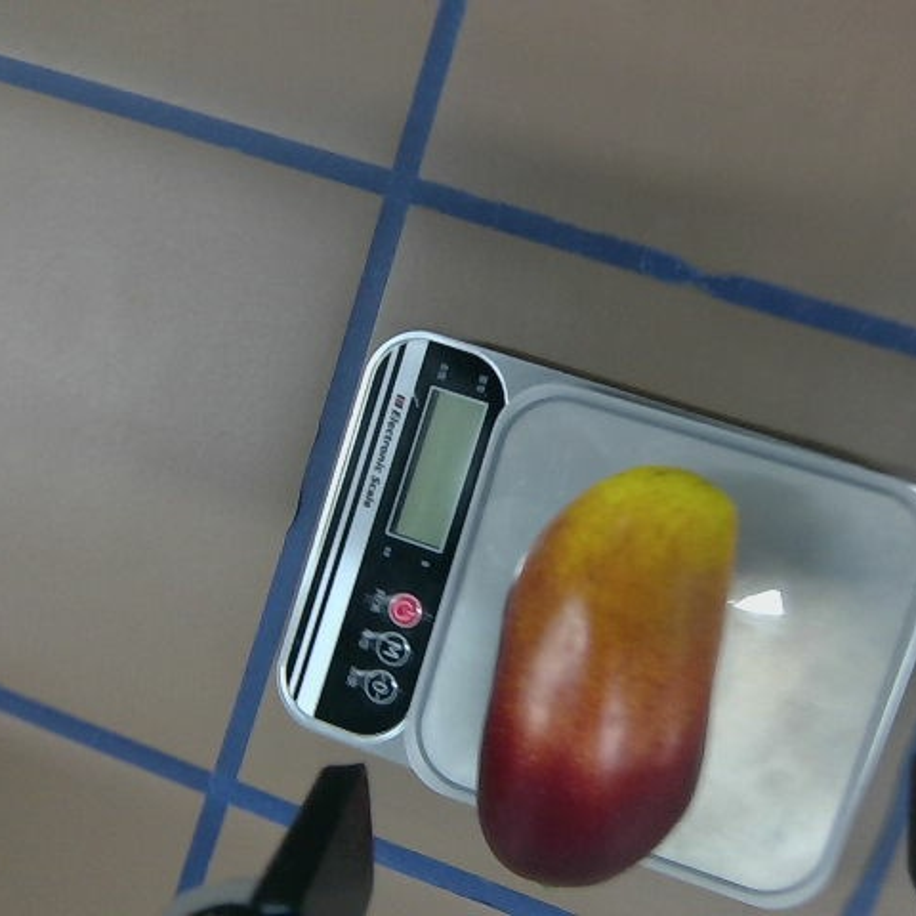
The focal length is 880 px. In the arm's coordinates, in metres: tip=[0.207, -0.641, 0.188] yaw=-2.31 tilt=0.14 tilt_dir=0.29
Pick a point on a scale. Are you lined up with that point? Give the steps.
Scale: pixel (838, 592)
Spot straight below the gripper: (655, 597)
Offset right in the picture ≈ 0.065 m
Offset up in the picture ≈ 0.006 m
Picture right, in the arm's axes = (cos(yaw), sin(yaw)) = (cos(-2.31), sin(-2.31)) = (-0.674, -0.739)
Picture up, in the arm's axes = (-sin(yaw), cos(yaw)) = (0.739, -0.674)
Move = offset right × picture right + offset up × picture up = 0.065 × (-0.674, -0.739) + 0.006 × (0.739, -0.674) = (-0.039, -0.052) m
New position = tip + move = (0.207, -0.641) + (-0.039, -0.052) = (0.168, -0.693) m
Length of the move = √((-0.039)² + (-0.052)²) = 0.065 m
Lined up (within 0.02 m)? 0.065 ≥ 0.02, so no
